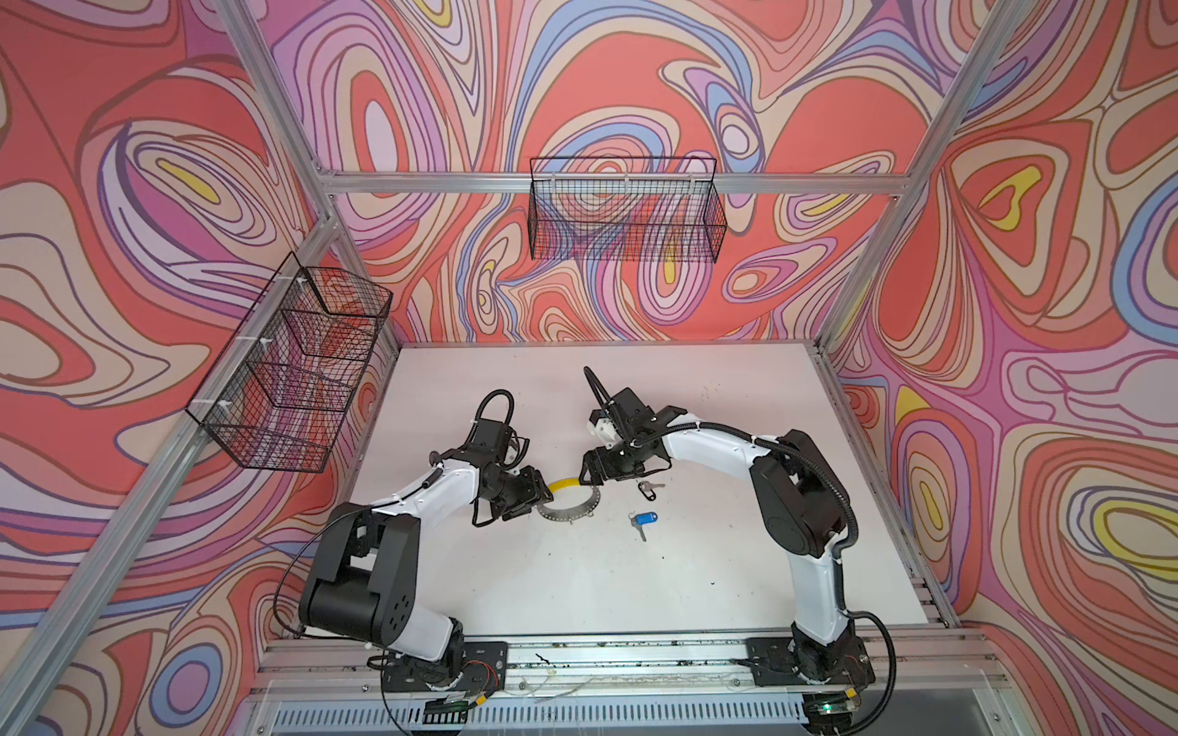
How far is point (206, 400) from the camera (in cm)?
63.5
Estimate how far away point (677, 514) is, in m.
0.92
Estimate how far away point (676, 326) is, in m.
1.25
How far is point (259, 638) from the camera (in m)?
0.75
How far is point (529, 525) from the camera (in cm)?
91.4
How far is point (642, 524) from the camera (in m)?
0.91
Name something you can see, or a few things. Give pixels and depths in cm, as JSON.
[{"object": "key with blue tag", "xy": [650, 517], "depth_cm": 91.9}]
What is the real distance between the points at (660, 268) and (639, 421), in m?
0.50
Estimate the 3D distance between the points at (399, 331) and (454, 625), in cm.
83.6
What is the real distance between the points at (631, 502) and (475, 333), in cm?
64.4
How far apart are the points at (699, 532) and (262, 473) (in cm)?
80.6
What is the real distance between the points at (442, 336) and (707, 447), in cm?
89.2
